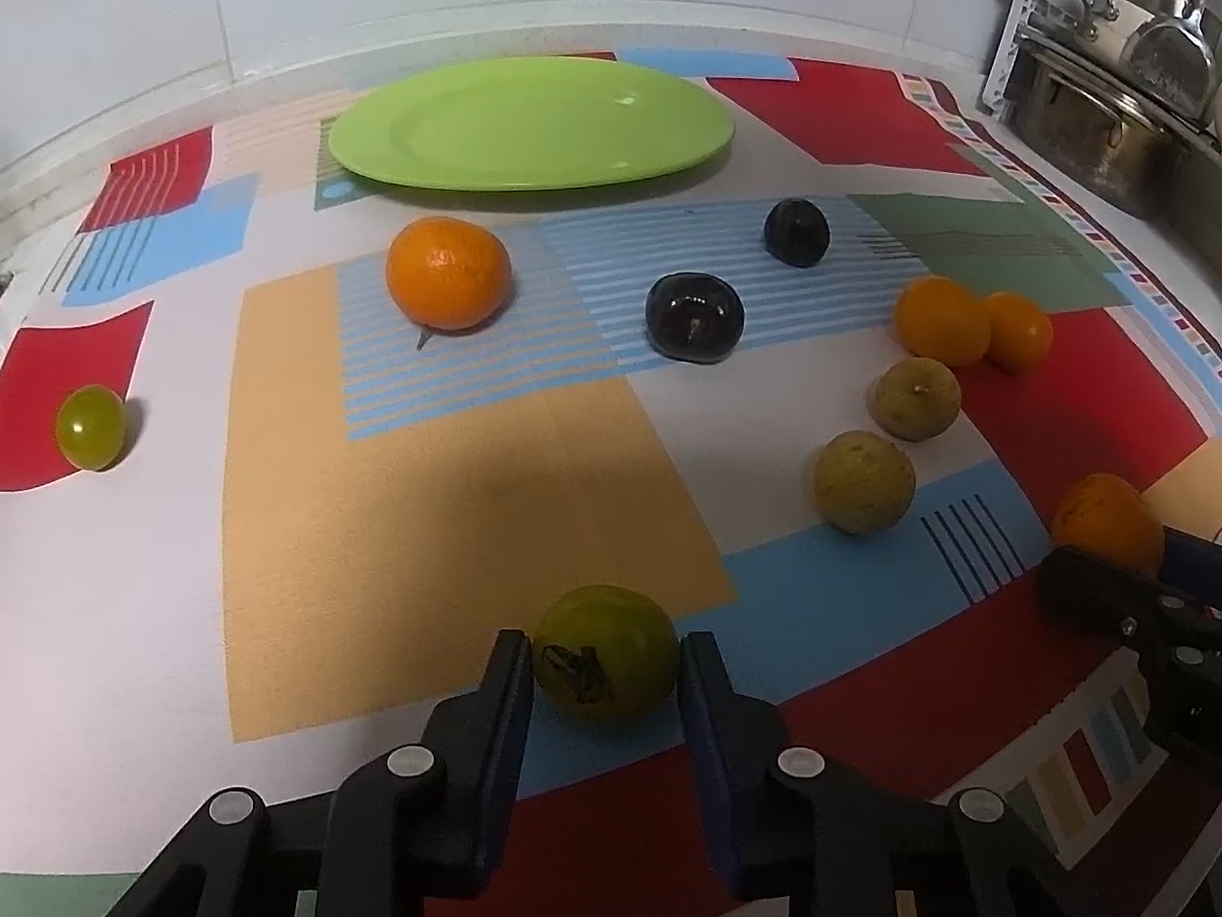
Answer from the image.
(1) If you trim the photo inward from its right edge, which gets cut off first, the small green fruit seen at (89, 428) or the mandarin seen at (447, 272)?
Solution: the mandarin
(2) If a cursor that belongs on the small green fruit seen at (89, 428) sat on the mandarin seen at (447, 272) instead, which way would it be off, right or left?
Solution: right
(3) Sorting by position in the frame with the highest in the image listed first, which of the small green fruit seen at (89, 428) or the mandarin seen at (447, 272) comes first?
Solution: the mandarin
(4) Suppose you skip the mandarin seen at (447, 272) except when it is nearer the camera than the green tomato seen at (608, 652). Do you skip the mandarin seen at (447, 272)?
Solution: yes
